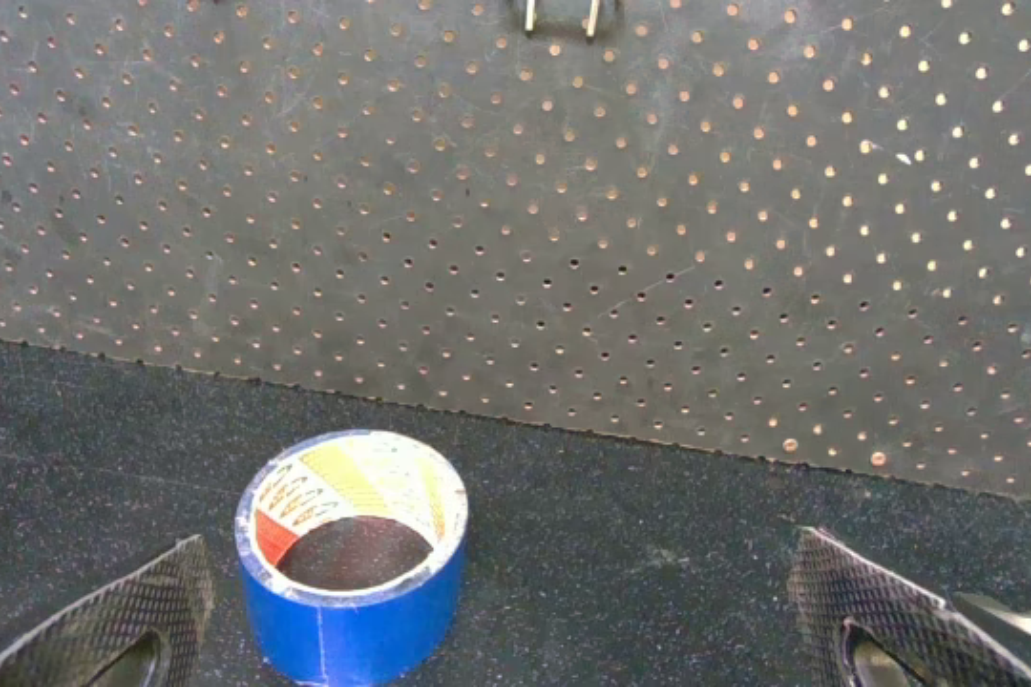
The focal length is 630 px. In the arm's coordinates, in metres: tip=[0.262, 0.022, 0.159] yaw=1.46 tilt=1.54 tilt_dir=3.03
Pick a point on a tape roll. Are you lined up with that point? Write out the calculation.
Tape roll: at (356, 502)
Going straight down, the gripper lands: below the picture
Error right in the picture ≈ -0.059 m
Error up in the picture ≈ 0.148 m
Picture right, in the arm's axes = (cos(yaw), sin(yaw)) = (cos(1.46), sin(1.46)) = (0.111, 0.994)
Picture up, in the arm's axes = (-sin(yaw), cos(yaw)) = (-0.994, 0.111)
Move = error right × picture right + error up × picture up = -0.059 × (0.111, 0.994) + 0.148 × (-0.994, 0.111) = (-0.154, -0.042) m
Target = tip + move = (0.262, 0.022) + (-0.154, -0.042) = (0.108, -0.020) m
Distance to move = √((-0.154)² + (-0.042)²) = 0.160 m
Lined up (within 0.02 m)? 0.160 ≥ 0.02, so no
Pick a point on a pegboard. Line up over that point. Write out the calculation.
Pegboard: at (720, 228)
Going straight down, the gripper lands: below the picture
Error right in the picture ≈ 0.108 m
Error up in the picture ≈ 0.238 m
Picture right, in the arm's axes = (cos(yaw), sin(yaw)) = (cos(1.46), sin(1.46)) = (0.111, 0.994)
Picture up, in the arm's axes = (-sin(yaw), cos(yaw)) = (-0.994, 0.111)
Move = error right × picture right + error up × picture up = 0.108 × (0.111, 0.994) + 0.238 × (-0.994, 0.111) = (-0.225, 0.134) m
Target = tip + move = (0.262, 0.022) + (-0.225, 0.134) = (0.037, 0.156) m
Distance to move = √((-0.225)² + 0.134²) = 0.262 m
Lined up before moving (within 0.02 m)? 0.262 ≥ 0.02, so no
